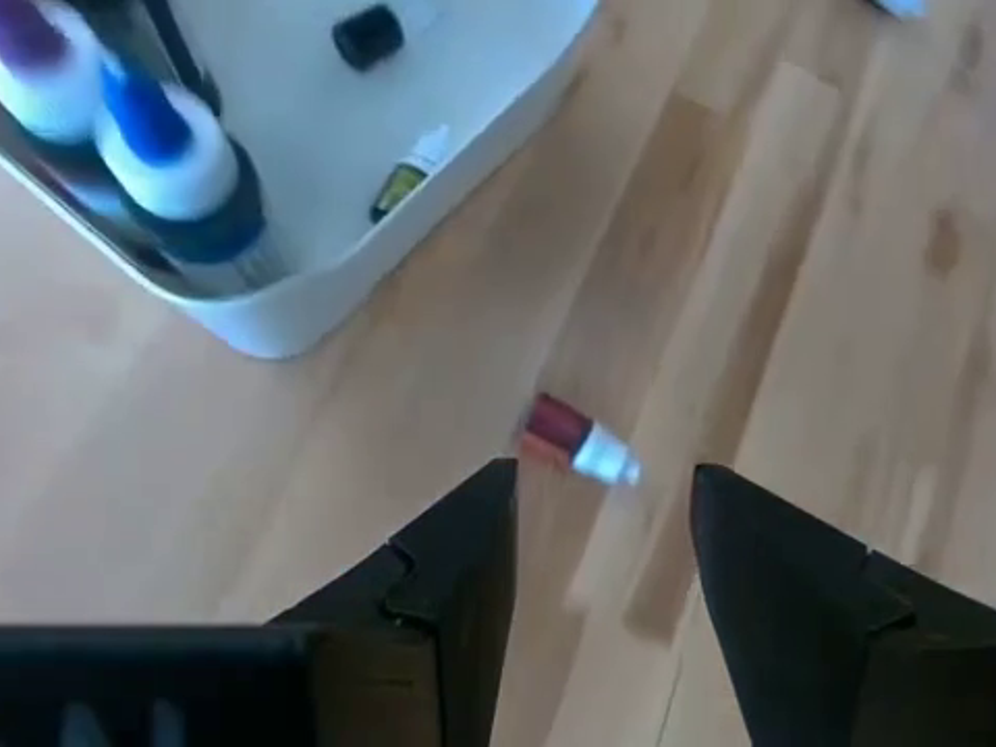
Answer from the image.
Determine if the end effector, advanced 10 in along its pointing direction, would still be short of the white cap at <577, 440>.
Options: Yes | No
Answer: No
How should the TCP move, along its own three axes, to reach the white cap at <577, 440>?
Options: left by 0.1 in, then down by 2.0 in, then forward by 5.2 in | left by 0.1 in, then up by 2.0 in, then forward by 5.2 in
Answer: left by 0.1 in, then down by 2.0 in, then forward by 5.2 in
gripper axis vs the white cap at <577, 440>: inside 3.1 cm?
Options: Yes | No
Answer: No
